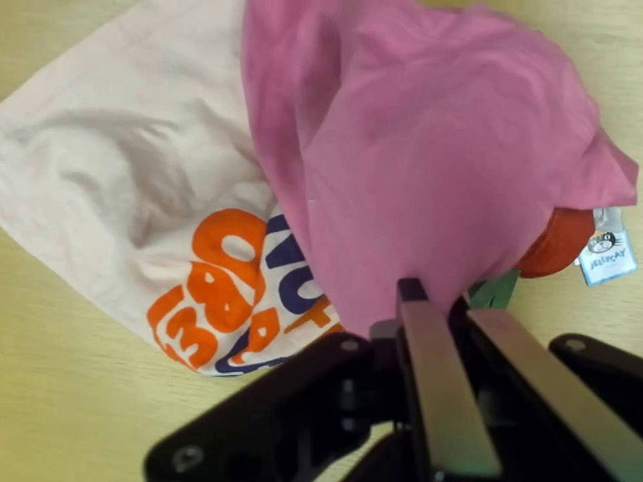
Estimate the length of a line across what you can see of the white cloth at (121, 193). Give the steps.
Physical size ≈ 21.6 cm
Edge pixels: (78, 45), (169, 356)
Size in pixels = √((169 − 78)² + (356 − 45)²) = 324 px
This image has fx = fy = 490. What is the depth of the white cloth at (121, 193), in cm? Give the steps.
Distance from the camera = focal length × physical size ÷ size in pixels = 490 × 21.6 ÷ 324 = 32.7 cm
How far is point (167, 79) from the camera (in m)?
0.33
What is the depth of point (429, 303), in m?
0.14
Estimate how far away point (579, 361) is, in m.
0.12
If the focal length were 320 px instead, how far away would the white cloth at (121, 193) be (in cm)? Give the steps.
Distance from the camera = focal length × physical size ÷ size in pixels = 320 × 21.6 ÷ 324 = 21.3 cm
